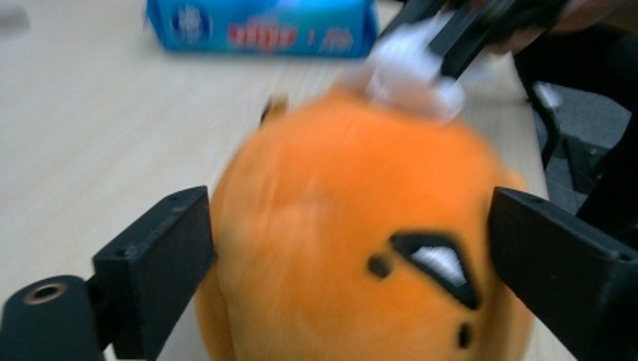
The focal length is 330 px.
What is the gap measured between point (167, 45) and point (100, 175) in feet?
0.491

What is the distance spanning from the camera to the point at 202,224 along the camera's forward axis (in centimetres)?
8.4

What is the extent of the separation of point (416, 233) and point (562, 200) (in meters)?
1.305

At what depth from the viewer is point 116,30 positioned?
1.091ft

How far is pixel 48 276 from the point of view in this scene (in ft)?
0.537

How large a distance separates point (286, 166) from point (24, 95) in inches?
10.64

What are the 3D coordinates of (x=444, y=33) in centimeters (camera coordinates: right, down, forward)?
(4.9, -5.7, 12.6)

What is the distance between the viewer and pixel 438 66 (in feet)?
0.408

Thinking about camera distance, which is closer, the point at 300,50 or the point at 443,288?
the point at 443,288

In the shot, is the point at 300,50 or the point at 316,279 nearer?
the point at 316,279

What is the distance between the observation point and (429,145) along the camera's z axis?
0.103 meters

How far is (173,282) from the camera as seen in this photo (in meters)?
0.070

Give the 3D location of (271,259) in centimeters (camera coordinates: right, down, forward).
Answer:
(-1.3, 2.1, 8.8)

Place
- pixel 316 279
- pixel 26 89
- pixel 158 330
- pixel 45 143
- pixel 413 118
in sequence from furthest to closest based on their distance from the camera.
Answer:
pixel 26 89 → pixel 45 143 → pixel 413 118 → pixel 316 279 → pixel 158 330

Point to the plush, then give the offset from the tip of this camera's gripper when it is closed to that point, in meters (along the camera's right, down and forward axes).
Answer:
[354, 241], offset (0.001, 0.010, -0.019)

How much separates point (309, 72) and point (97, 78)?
18.2 centimetres

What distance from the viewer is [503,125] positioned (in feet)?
0.902

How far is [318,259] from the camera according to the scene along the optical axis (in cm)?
9.4
